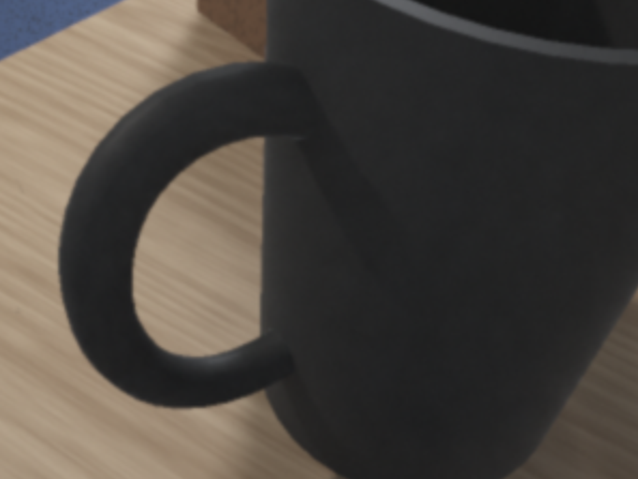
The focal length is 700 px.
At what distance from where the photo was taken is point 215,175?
0.713 feet

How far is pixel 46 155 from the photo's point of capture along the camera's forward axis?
0.217 metres

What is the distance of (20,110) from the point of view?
23.2 cm

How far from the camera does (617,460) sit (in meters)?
0.155

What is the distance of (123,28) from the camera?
0.899ft

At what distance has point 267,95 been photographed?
9.1 centimetres

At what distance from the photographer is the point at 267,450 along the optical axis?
15.1 centimetres

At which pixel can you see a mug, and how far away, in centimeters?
[445, 144], 8.5 centimeters

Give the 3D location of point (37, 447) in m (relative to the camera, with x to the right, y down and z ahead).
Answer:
(-0.060, 0.045, 0.148)

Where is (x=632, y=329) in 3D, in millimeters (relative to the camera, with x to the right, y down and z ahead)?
(86, 25, 185)

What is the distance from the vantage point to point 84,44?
0.866ft
